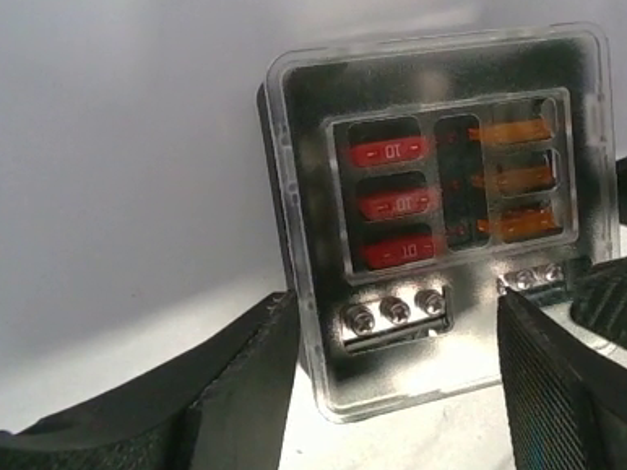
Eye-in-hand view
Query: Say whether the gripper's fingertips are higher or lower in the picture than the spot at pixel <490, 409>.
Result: In the picture, the gripper's fingertips appear higher than the spot at pixel <490, 409>.
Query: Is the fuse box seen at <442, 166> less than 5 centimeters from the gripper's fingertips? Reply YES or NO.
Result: YES.
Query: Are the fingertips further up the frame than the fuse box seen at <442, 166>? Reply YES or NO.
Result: NO.
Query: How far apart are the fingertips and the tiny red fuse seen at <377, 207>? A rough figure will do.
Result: Something like 2 centimeters.
